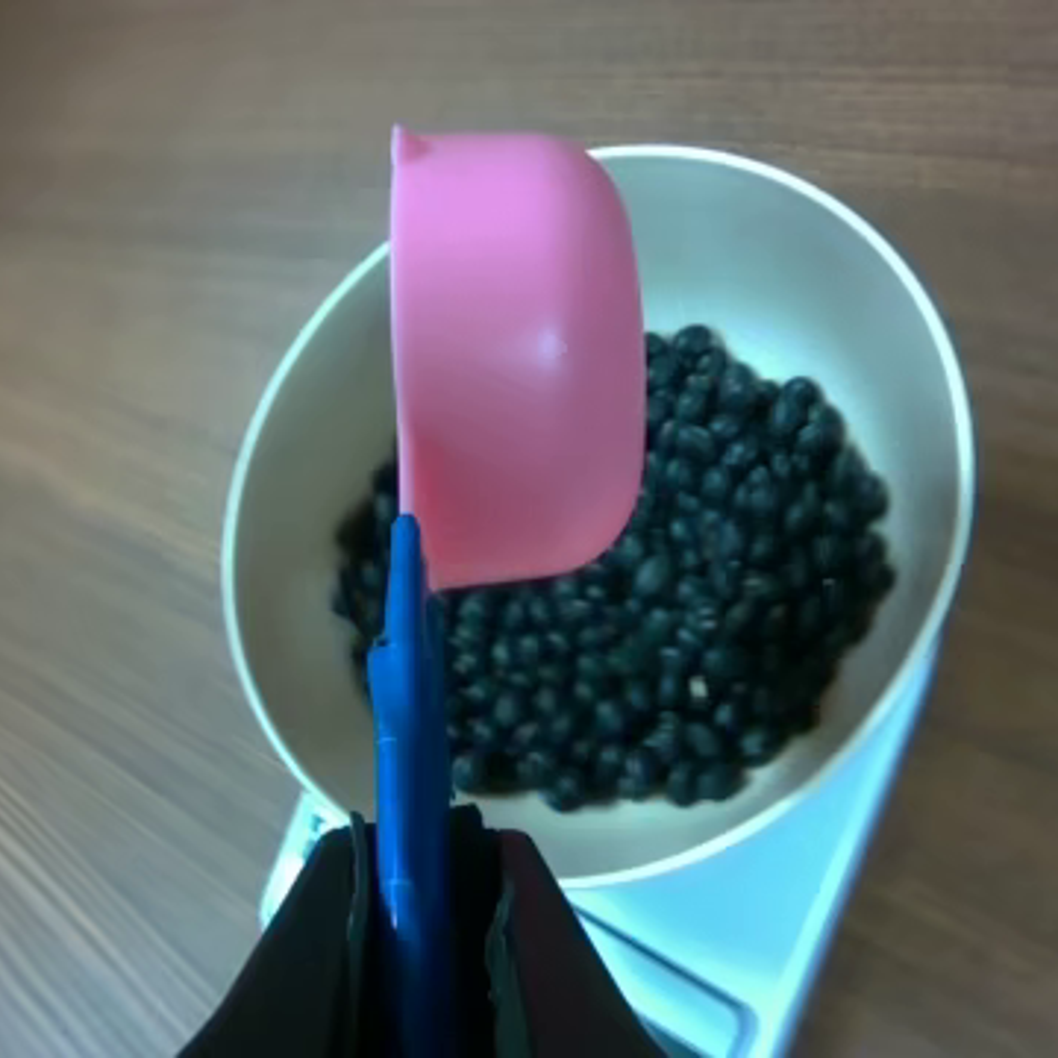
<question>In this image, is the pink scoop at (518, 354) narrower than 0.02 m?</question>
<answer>no</answer>
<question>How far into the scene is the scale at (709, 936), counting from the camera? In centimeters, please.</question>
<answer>23.3 cm</answer>
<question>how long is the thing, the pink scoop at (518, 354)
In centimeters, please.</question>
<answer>6.1 cm</answer>
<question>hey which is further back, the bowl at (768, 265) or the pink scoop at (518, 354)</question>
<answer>the bowl</answer>
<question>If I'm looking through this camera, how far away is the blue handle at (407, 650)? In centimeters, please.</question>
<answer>8.9 cm</answer>
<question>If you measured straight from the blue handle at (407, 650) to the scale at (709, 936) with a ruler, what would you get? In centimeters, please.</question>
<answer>18.3 cm</answer>
